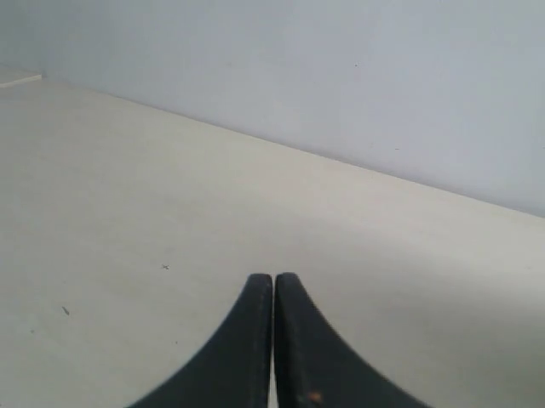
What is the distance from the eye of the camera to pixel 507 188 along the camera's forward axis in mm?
652

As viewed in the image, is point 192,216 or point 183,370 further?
point 192,216

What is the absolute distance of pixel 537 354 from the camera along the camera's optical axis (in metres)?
0.41

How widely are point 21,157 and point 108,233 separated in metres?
0.26

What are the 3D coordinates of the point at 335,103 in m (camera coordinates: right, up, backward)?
(0.109, 0.142, -0.710)

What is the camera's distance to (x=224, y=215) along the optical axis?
1.856 ft

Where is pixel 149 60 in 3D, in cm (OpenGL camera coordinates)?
(-24.3, 25.4, -84.4)

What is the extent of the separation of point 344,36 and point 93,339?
1.757 ft

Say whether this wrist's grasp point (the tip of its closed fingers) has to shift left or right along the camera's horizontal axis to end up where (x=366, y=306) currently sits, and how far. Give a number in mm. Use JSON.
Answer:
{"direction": "right", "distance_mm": 99}

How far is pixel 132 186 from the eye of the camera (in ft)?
2.00

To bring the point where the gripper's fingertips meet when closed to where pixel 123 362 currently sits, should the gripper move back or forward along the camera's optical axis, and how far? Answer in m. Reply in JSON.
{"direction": "forward", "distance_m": 0.243}

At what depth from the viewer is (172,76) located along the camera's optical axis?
83.6 cm

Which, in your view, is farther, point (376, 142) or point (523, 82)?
point (376, 142)

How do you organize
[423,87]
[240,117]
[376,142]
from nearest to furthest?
[423,87]
[376,142]
[240,117]

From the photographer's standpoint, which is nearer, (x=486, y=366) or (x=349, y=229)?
(x=486, y=366)

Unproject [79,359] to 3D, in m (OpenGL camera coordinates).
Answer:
(-0.164, -0.147, -0.362)

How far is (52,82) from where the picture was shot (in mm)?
964

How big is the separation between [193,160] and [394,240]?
34.6 cm

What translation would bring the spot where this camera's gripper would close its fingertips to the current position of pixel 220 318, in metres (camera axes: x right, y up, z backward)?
(-0.052, -0.095, -0.293)

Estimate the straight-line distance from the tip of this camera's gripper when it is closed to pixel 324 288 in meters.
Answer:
0.36

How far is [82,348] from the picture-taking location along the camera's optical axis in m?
0.37

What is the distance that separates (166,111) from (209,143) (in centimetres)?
17.4

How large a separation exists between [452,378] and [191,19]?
68.0 centimetres

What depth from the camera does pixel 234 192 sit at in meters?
0.62

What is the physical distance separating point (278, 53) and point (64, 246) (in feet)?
1.48

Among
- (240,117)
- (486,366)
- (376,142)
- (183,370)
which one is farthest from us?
(240,117)

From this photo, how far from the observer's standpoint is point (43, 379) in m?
0.34
